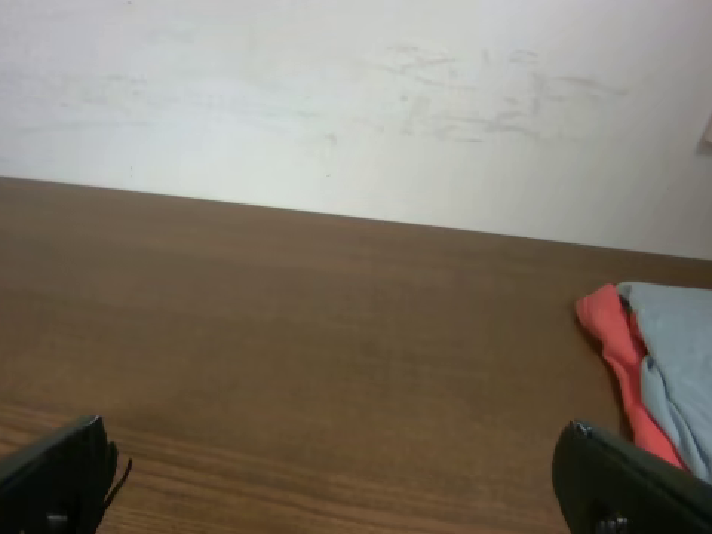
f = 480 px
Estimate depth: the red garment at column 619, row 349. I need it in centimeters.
roughly 39.6 cm
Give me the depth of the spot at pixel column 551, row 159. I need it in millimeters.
roughly 571 mm
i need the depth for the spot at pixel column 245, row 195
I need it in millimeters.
roughly 628 mm
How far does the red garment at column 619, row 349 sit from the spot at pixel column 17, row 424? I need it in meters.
roughly 0.440 m
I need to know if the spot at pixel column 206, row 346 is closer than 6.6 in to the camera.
no
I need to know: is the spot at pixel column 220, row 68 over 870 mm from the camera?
no
